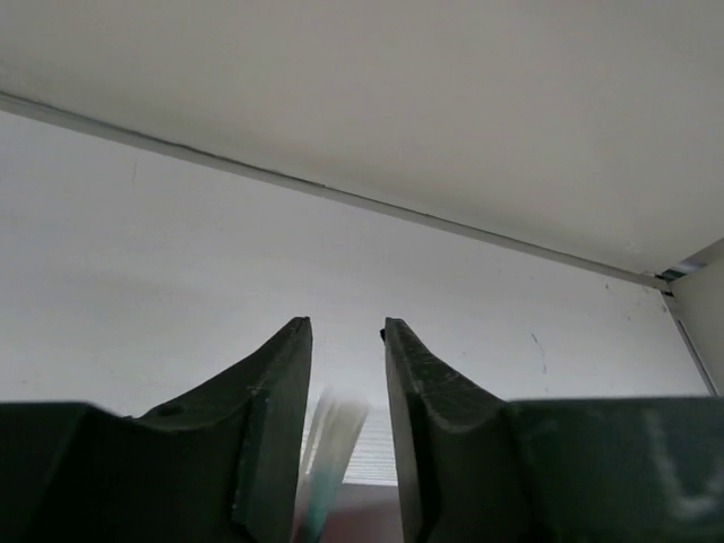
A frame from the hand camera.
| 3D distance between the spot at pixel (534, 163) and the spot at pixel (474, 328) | 18 centimetres |
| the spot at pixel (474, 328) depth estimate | 42 centimetres |
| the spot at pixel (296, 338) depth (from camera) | 12 centimetres |
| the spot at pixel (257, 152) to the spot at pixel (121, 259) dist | 17 centimetres |
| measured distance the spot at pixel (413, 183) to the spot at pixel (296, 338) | 37 centimetres |
